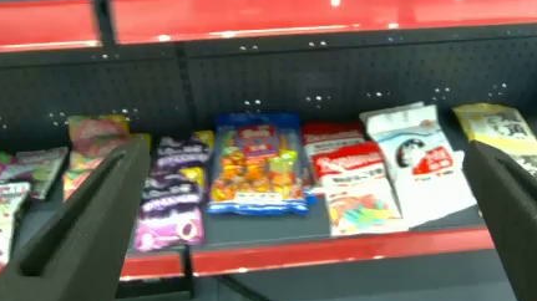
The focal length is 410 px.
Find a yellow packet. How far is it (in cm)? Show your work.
Location: (491, 121)
Edges: (460, 121), (525, 121)
Apparent size = 525 − 460 = 65 px
Actual size ≈ 12.9 cm
Depth = focal length × actual size ÷ apparent size = 410 × 12.9 ÷ 65 = 81.4 cm
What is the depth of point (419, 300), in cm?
100.6
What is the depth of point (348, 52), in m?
0.75
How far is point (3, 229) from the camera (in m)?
0.65
